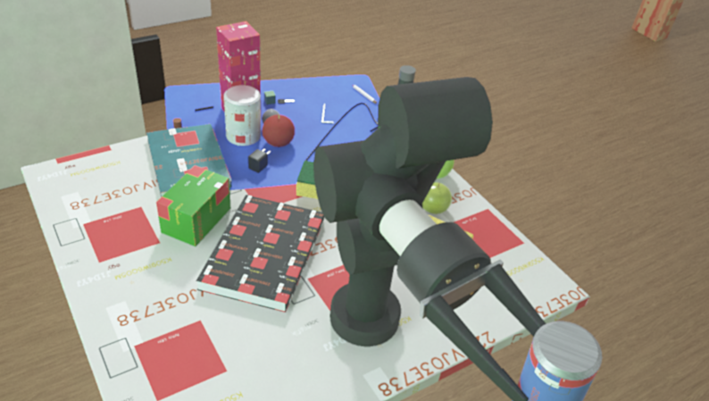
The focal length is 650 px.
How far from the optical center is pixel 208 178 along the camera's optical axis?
1.183 meters

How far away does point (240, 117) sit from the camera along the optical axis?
4.377 feet

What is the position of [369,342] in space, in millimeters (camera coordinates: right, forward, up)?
(23, 1015, -222)

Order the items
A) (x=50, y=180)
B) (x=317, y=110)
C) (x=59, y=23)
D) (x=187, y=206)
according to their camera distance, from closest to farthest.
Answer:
1. (x=187, y=206)
2. (x=50, y=180)
3. (x=317, y=110)
4. (x=59, y=23)

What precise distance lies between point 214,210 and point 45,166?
1.268 feet

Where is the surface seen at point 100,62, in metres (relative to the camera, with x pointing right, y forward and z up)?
(-0.949, 2.414, 0.517)

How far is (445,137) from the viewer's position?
0.664 m

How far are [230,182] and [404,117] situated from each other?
0.693m

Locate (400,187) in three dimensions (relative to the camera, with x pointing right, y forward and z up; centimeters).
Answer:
(4.9, 68.9, 1.4)

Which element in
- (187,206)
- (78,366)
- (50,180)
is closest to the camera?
(187,206)

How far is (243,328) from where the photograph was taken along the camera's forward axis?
3.391 feet

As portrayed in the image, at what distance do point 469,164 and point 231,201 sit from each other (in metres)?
1.800

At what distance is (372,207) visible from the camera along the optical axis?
2.244 ft

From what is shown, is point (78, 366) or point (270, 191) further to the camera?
point (78, 366)

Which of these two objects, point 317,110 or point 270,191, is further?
point 317,110

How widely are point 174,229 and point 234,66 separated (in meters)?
0.397

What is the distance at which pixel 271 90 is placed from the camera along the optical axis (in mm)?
1560

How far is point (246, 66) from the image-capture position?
1374 millimetres

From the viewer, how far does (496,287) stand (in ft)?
2.070

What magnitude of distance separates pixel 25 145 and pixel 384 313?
196.9cm

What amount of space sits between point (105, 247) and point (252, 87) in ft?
1.581

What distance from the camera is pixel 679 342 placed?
2.232 metres
